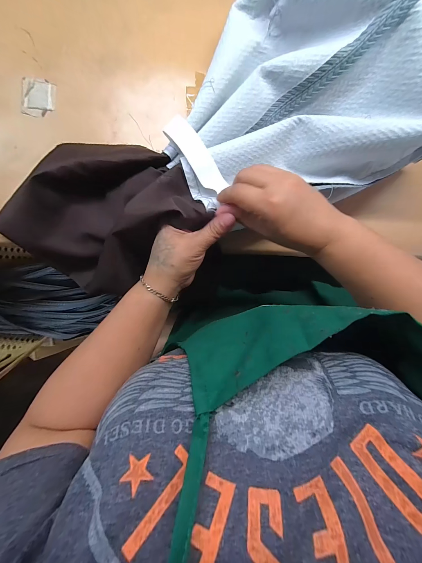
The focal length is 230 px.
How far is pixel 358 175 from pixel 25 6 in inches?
19.88

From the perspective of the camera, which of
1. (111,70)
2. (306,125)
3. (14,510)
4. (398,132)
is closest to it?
(14,510)

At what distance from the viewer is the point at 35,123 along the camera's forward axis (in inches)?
12.39

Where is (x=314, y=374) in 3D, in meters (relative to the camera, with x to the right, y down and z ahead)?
(0.082, 0.069, 0.188)

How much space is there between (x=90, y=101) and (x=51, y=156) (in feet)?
0.337

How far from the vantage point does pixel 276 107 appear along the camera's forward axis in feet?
0.839

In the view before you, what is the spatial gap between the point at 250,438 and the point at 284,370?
0.176 ft

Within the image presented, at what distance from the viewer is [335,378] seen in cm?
18.1

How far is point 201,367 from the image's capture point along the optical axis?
207 millimetres

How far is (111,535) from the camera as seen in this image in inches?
5.35

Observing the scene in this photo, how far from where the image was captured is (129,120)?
30.9cm

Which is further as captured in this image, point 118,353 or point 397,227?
point 397,227

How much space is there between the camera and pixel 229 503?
14.5 centimetres

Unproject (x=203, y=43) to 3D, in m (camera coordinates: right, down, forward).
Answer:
(-0.009, -0.332, 0.285)

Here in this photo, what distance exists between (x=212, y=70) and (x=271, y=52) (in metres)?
0.086

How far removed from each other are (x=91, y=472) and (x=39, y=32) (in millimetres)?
506

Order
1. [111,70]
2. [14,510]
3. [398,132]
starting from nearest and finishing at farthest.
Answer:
[14,510]
[398,132]
[111,70]

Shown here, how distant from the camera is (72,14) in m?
0.291

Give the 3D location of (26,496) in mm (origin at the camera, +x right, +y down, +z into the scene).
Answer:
(-118, 136, 178)

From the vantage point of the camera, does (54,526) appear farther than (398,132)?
No

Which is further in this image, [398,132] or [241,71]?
[241,71]

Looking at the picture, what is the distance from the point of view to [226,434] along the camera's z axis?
169 mm
